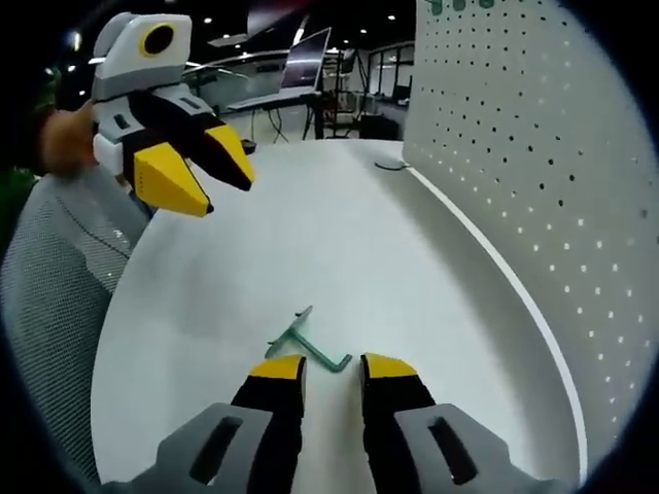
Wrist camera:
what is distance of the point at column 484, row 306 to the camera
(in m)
0.153

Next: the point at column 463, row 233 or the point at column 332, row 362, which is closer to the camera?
point at column 332, row 362

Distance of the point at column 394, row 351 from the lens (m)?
0.131

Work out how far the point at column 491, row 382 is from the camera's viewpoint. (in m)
0.105

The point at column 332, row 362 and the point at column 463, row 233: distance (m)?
0.210

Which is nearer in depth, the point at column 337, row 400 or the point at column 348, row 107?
point at column 337, row 400

